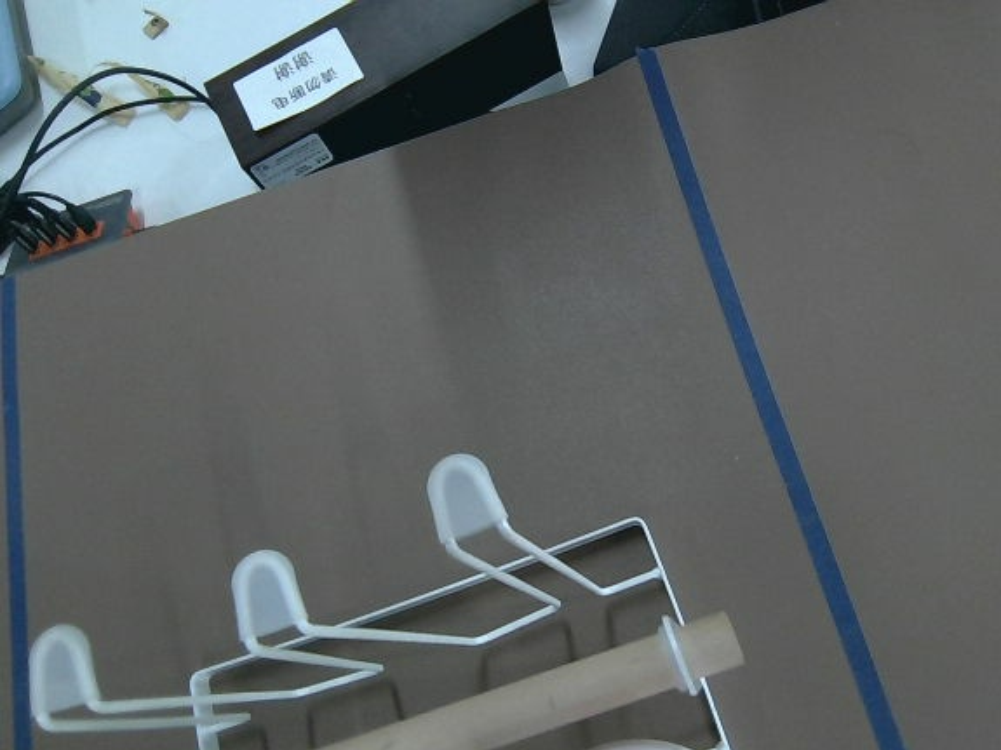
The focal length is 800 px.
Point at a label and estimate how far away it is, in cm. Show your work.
Location: (293, 82)
Edge pixels: (244, 110), (350, 52)
Size in the image = sqrt((350 - 244)**2 + (110 - 52)**2) = 121 px
Real size ~ 8.0 cm
Depth = focal length * real size / size in the image = 800 * 8.0 / 121 = 52.9 cm
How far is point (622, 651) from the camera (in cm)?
19.8
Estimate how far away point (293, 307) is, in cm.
44.4
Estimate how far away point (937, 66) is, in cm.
42.1
